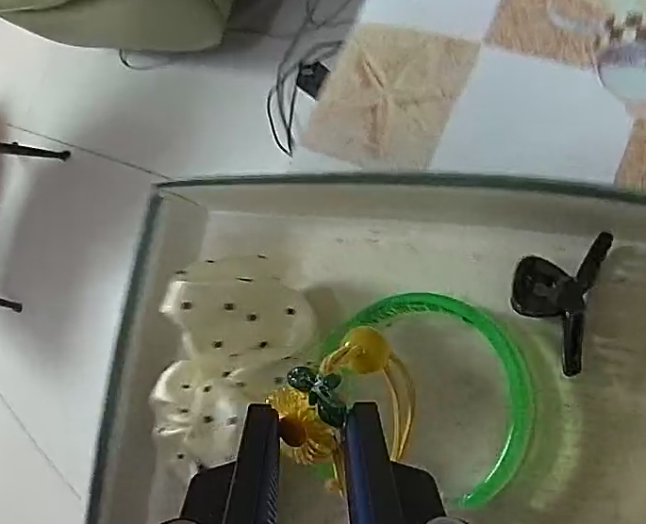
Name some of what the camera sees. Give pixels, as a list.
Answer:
- yellow string bracelet (380, 380)
- green bangle (503, 389)

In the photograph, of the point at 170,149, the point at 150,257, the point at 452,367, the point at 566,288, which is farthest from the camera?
the point at 170,149

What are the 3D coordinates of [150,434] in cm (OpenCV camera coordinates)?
(-7.7, 7.7, 24.5)

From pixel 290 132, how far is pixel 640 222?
908 millimetres

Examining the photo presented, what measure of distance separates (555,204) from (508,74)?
68 mm

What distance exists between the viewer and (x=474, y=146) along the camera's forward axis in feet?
0.658

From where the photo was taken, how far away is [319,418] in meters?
0.126

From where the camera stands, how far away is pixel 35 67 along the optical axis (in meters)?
1.762

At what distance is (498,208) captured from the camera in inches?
6.76

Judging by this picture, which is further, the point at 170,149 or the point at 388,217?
the point at 170,149

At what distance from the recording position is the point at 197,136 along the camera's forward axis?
3.812 feet

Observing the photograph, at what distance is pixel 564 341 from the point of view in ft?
0.517

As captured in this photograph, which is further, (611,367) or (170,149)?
(170,149)

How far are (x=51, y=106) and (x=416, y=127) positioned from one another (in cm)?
169.6

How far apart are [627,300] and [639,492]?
58 mm

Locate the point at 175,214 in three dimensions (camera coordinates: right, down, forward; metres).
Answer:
(-0.064, -0.021, 0.246)

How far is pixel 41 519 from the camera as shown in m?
1.231

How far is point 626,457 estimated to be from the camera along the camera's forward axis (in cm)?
14.8
